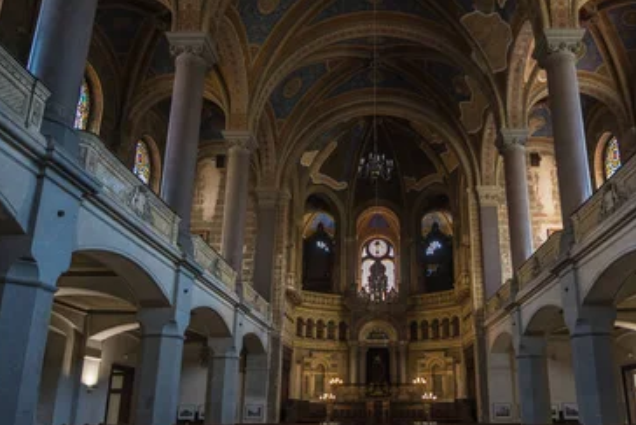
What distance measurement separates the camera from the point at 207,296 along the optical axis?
492 inches

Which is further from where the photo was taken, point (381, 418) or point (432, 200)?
point (432, 200)

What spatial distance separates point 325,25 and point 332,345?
16304 mm

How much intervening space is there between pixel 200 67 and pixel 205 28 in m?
0.94

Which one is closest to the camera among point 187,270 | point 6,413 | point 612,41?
point 6,413

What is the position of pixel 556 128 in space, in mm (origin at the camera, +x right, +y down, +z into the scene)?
(5783, -2010, 11673)

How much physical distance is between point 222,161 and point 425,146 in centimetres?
1058

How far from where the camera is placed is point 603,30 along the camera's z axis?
52.1ft

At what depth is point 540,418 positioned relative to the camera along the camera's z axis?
11483 mm

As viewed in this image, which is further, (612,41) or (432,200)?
(432,200)

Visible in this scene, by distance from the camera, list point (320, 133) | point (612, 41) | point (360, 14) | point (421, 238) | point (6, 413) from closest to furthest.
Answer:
point (6, 413) < point (612, 41) < point (360, 14) < point (320, 133) < point (421, 238)

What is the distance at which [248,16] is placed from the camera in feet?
57.5

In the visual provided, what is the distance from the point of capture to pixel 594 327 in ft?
29.5

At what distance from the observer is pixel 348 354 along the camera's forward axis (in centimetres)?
2708

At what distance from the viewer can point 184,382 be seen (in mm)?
20055

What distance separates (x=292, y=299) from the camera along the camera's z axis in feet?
83.8

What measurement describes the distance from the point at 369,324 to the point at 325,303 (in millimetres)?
2745

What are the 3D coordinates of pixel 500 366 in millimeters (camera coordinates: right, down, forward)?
(6778, 5710, 17279)

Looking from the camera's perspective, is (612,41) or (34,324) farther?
(612,41)

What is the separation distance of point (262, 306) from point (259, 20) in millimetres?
10030

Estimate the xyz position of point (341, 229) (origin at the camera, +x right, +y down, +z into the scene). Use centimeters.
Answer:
(150, 113, 2978)

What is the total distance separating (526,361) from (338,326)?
16.0 meters

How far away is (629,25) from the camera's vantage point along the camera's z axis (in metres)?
15.5
